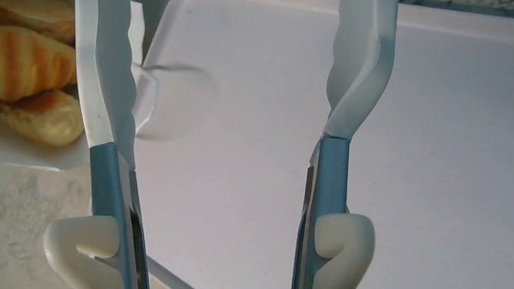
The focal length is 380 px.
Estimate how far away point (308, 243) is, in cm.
7.6
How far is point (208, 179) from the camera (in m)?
0.333
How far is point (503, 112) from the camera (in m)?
0.227
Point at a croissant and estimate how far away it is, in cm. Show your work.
Pixel: (15, 62)
Edges: (0, 27), (5, 100)
Apparent span = √((5 − 0)² + (100 − 27)²) = 73 px
Actual span ≈ 7.2 cm
Depth = focal length × actual span / apparent span = 380 × 7.2 / 73 = 37.5 cm
